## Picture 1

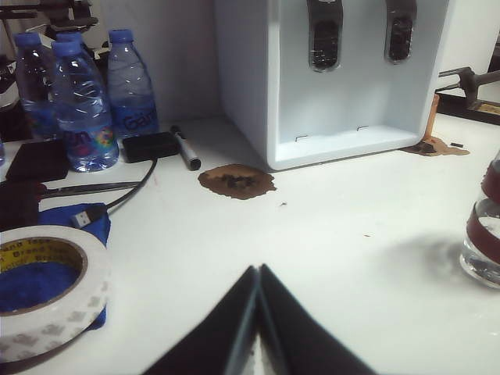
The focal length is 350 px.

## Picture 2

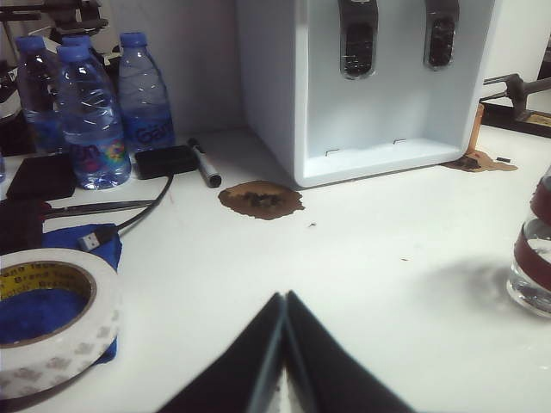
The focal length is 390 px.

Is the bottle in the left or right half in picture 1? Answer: Left
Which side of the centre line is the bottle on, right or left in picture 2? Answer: Left
